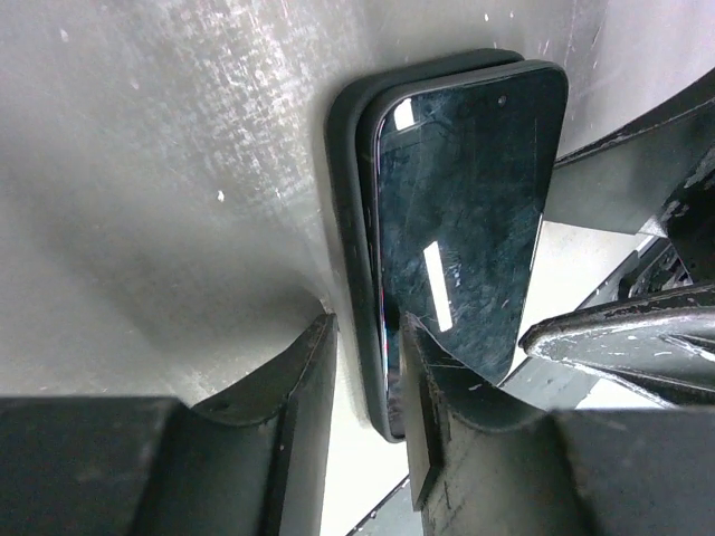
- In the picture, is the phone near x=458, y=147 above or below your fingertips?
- above
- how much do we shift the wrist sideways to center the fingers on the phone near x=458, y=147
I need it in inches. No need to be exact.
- 1 in right
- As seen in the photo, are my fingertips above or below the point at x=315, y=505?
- above
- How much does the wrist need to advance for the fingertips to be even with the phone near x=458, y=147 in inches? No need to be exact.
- 1 in
